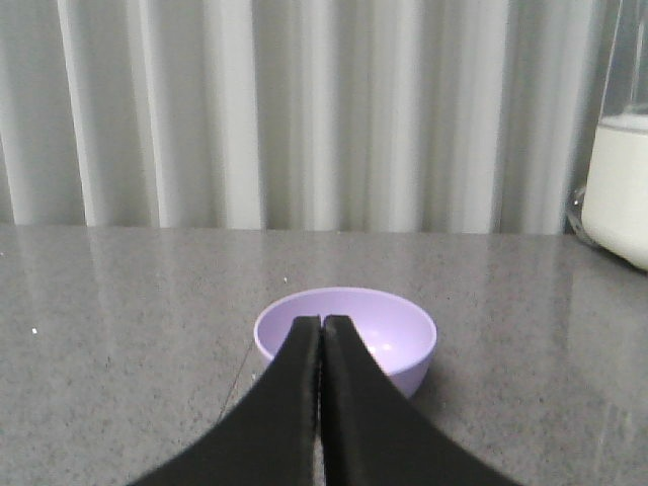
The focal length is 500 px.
The bowl lies roughly 294 millimetres from the fingertips.
